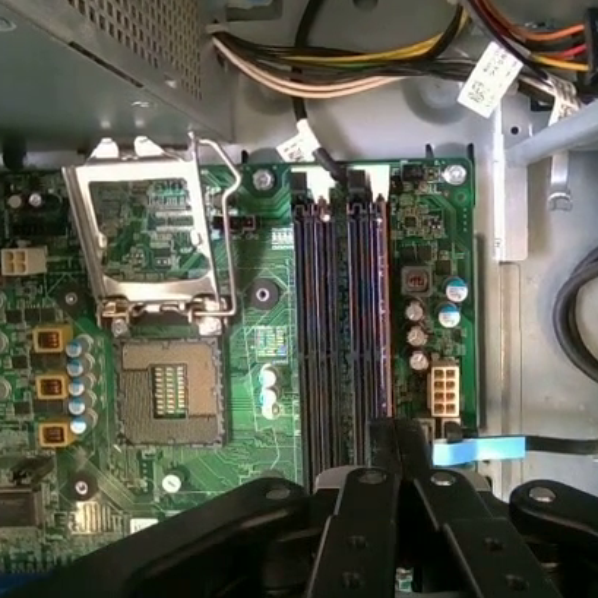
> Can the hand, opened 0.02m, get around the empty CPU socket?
no
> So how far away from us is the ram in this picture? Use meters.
~0.216m
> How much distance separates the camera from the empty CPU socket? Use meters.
~0.224m
